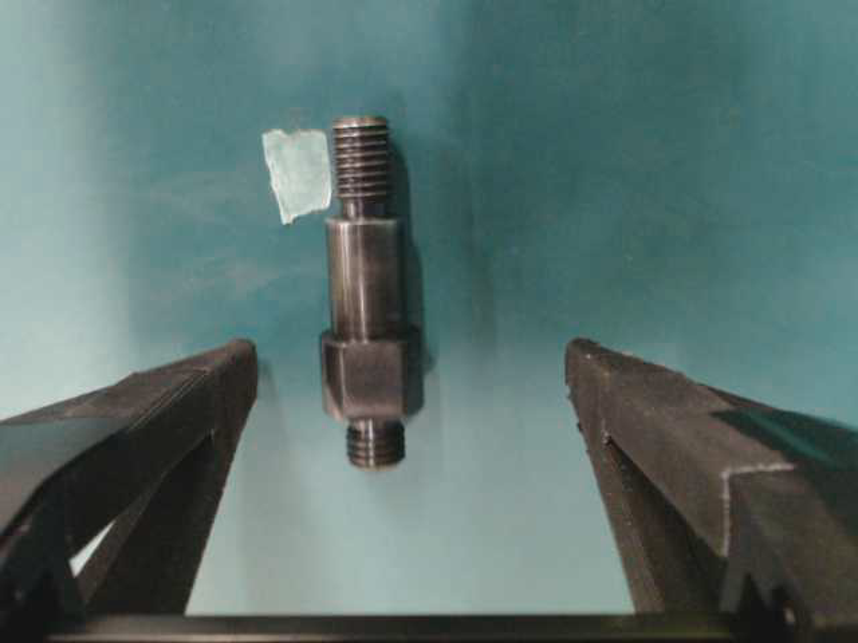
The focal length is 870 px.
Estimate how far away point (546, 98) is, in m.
0.15
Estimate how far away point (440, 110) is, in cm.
15.2
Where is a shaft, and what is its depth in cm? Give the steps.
Pixel: (365, 287)
Opposite edges: (372, 117), (372, 469)
Size in the image = 469 - 117 = 352 px
Real size ≈ 6.2 cm
Distance from the camera = focal length * real size / size in the image = 870 * 6.2 / 352 = 15.3 cm
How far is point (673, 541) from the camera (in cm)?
11.8
